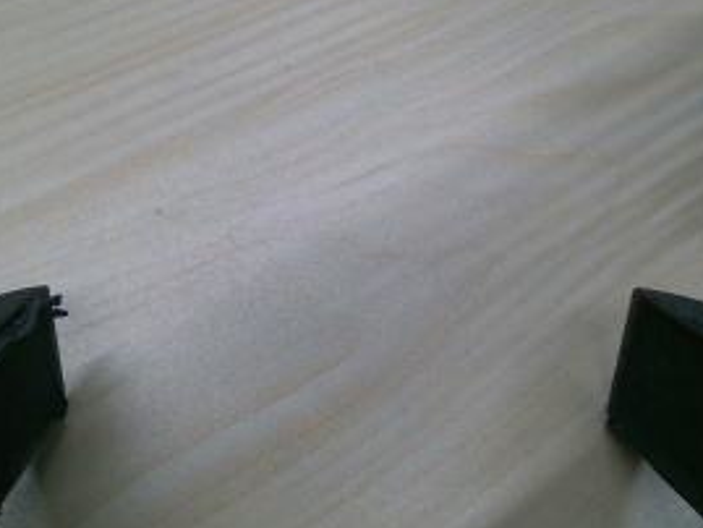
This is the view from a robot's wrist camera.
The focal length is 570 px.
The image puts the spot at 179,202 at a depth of 5 inches.
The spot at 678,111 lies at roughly 6 inches from the camera.
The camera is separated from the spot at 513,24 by 6 inches.
